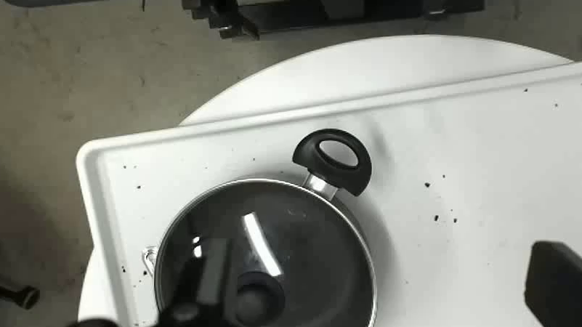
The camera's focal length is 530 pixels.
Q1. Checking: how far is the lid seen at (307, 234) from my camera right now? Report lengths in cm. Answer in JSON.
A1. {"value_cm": 63.9}

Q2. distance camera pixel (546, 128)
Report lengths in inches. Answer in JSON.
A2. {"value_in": 24.1}

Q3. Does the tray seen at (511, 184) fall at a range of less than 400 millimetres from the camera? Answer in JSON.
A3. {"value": false}

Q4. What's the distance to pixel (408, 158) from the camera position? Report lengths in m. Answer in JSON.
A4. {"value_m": 0.639}

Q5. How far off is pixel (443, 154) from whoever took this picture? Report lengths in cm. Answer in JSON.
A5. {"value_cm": 63.2}

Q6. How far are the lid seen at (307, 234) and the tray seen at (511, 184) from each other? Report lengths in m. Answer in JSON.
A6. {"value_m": 0.244}

